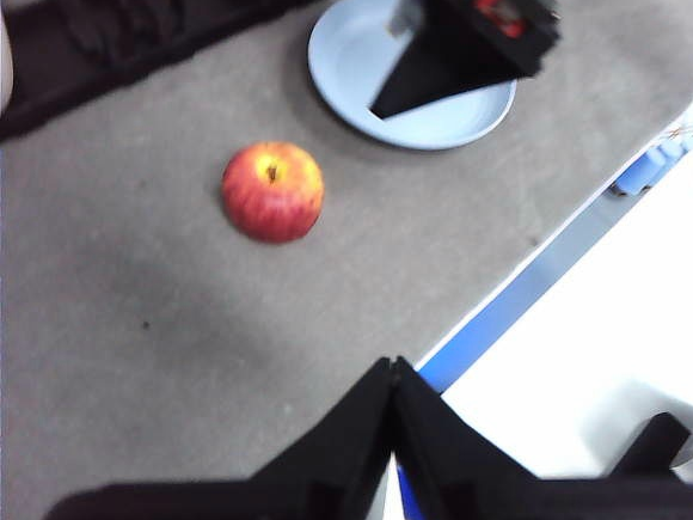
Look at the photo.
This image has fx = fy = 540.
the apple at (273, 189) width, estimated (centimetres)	7.8
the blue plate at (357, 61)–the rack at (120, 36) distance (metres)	0.208
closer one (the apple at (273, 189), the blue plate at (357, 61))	apple
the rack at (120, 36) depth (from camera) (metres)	0.468
